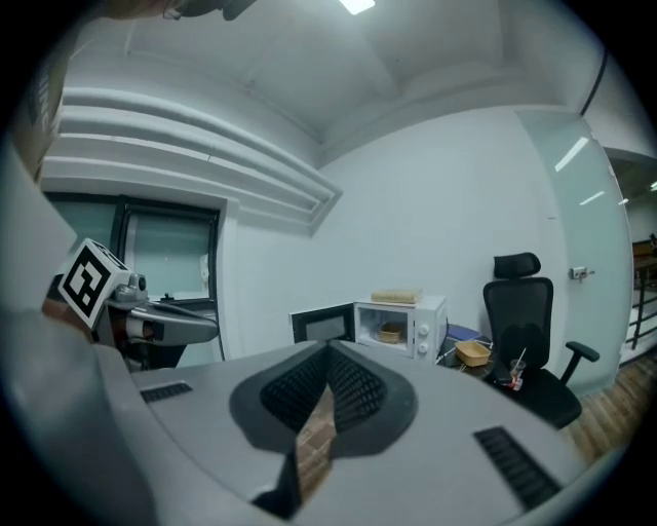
How far off is the container at [388, 334] from whoever took this picture, in centimetres? Just the number. If it isn't there, say 'not visible'. Answer: 70.0
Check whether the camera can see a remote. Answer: No
Is the surface at [372, 237] out past 60 centimeters from the camera? Answer: Yes
Based on this photo, what's the distance between the surface at [403, 132] and the surface at [410, 283], in centimetres? Just the number. Answer: 144.1
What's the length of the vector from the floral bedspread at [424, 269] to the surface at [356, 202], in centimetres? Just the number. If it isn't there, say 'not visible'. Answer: not visible
